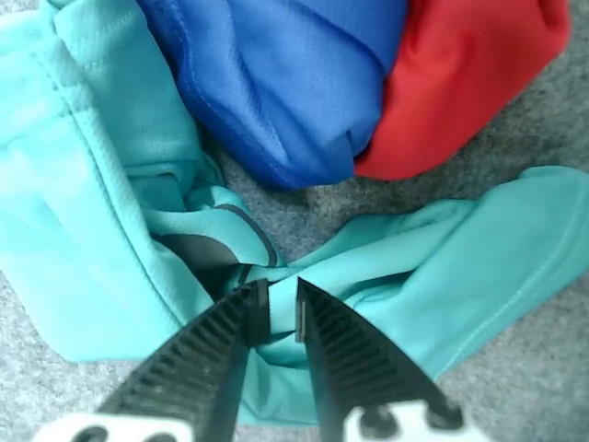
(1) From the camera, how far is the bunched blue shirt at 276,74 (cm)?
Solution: ~11.0cm
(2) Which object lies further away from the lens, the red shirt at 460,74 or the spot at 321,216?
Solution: the spot at 321,216
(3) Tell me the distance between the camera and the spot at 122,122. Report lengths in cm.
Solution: ~12.3cm
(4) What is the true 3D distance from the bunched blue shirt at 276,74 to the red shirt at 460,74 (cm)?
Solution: ~5.5cm
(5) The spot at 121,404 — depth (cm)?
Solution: ~8.1cm
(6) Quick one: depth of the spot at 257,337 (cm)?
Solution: ~12.0cm
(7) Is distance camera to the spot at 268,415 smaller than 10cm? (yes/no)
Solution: no
